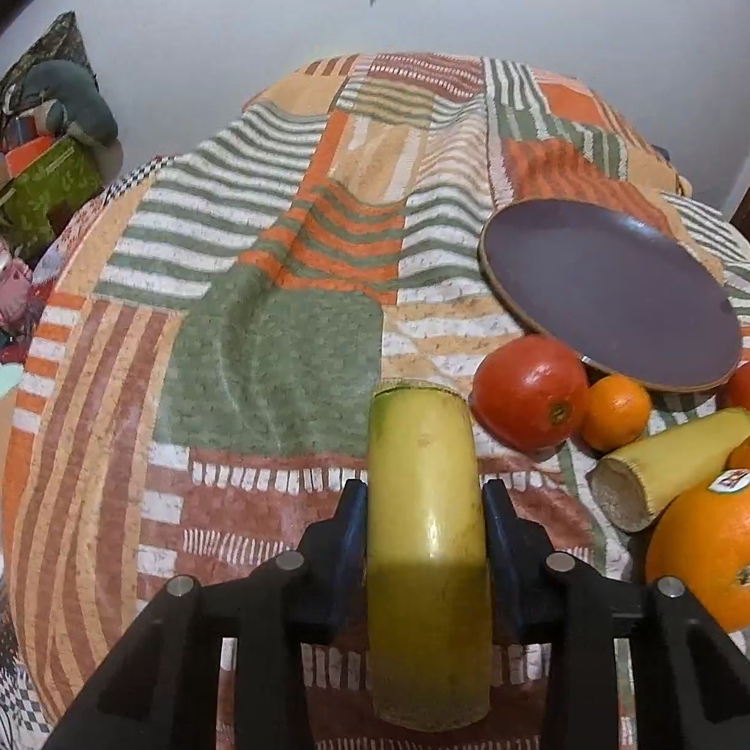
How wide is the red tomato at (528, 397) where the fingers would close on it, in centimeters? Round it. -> about 5 centimetres
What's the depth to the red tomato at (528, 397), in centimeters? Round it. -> about 13 centimetres
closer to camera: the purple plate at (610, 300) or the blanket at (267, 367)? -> the blanket
